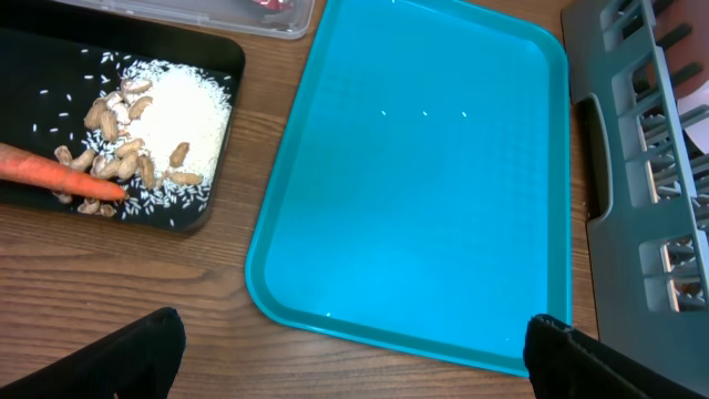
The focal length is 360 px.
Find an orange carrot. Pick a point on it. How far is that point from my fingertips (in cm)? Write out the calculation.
Where the fingertips would meet: pixel (352, 327), depth ≈ 9.5 cm
Orange carrot: pixel (55, 172), depth ≈ 28.2 cm
Ahead = object depth - fingertip depth = 28.2 - 9.5 = 18.7 cm
Right of the fingertips ≈ -23.7 cm
Down from the fingertips ≈ -5.6 cm
Total distance = √(ahead² + right² + down²) = √(18.7² + (-23.7)² + (-5.6)²) = 30.7 cm
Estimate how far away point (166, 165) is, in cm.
32.1
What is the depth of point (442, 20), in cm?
44.2
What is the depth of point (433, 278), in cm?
33.7
